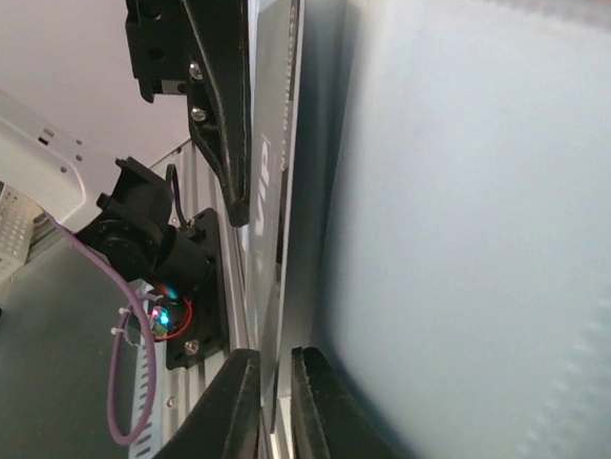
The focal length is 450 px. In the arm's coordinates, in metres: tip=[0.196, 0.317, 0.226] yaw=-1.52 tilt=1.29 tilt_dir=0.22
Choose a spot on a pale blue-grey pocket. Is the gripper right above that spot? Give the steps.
Pale blue-grey pocket: pixel (508, 217)
Going straight down, the gripper lands: below the picture
Offset right in the picture ≈ 0.052 m
Offset up in the picture ≈ -0.006 m, after correcting for the viewing angle (in raw pixels, the point is above the landing spot)
Picture right, in the arm's axes = (cos(yaw), sin(yaw)) = (cos(-1.52), sin(-1.52)) = (0.051, -0.999)
Picture up, in the arm's axes = (-sin(yaw), cos(yaw)) = (0.999, 0.051)
Move = offset right × picture right + offset up × picture up = 0.052 × (0.051, -0.999) + (-0.006) × (0.999, 0.051) = (-0.003, -0.052) m
New position = tip + move = (0.196, 0.317) + (-0.003, -0.052) = (0.193, 0.265) m
Distance to move = √((-0.003)² + (-0.052)²) = 0.052 m
Lined up (within 0.02 m)? 0.052 ≥ 0.02, so no
